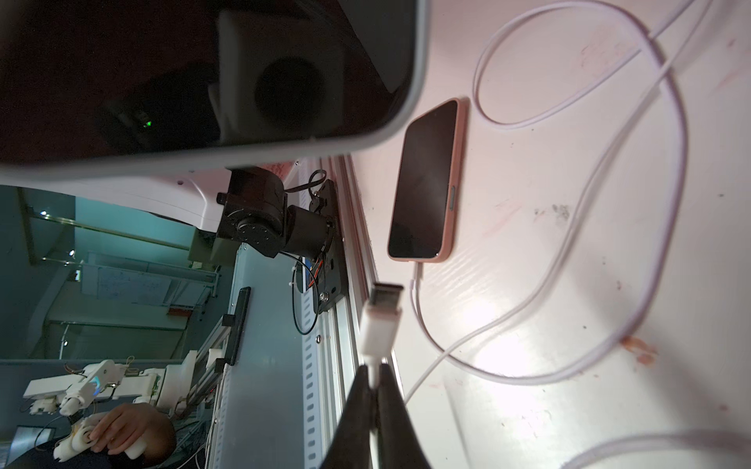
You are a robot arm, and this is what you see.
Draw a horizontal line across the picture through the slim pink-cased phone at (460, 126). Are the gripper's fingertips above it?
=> no
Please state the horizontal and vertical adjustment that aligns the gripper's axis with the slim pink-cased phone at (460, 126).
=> 7.9 cm to the right and 6.0 cm up
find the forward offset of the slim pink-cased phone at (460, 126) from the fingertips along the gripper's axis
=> 19.3 cm
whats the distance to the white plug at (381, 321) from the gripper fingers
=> 3.0 cm
